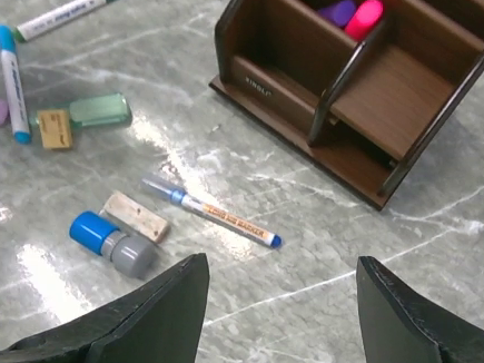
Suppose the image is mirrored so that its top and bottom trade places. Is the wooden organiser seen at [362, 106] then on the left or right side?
Right.

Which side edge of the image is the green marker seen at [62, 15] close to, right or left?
Left.

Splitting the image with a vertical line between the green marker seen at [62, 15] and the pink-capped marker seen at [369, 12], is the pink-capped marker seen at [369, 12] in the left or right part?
Right.

